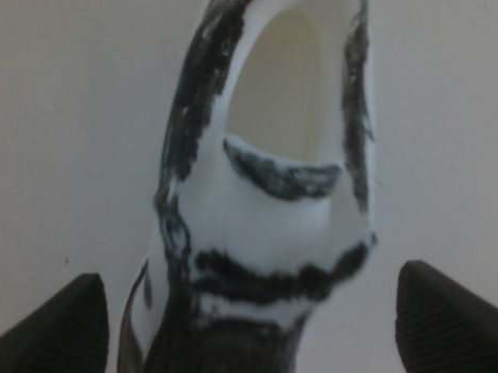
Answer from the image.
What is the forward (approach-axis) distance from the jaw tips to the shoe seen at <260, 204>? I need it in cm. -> 1.1 cm
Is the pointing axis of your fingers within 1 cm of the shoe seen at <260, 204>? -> no
